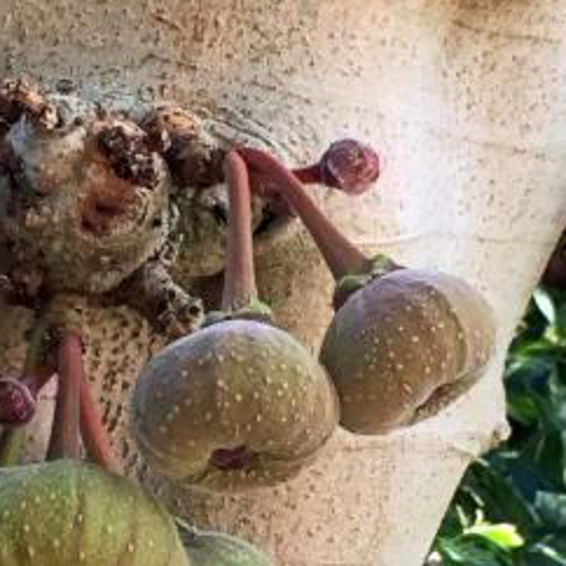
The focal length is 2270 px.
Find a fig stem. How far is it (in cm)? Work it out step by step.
Pixel: (239, 235)
Endpoints: (237, 153), (239, 307)
Apparent size = √((239 − 237)² + (307 − 153)²) = 154 px
True size ≈ 3.1 cm
Distance from the camera = focal length × true size ÷ apparent size = 2270 × 3.1 ÷ 154 = 45.7 cm
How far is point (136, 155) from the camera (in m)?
0.48
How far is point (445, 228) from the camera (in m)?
0.55
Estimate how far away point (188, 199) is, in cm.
49.8
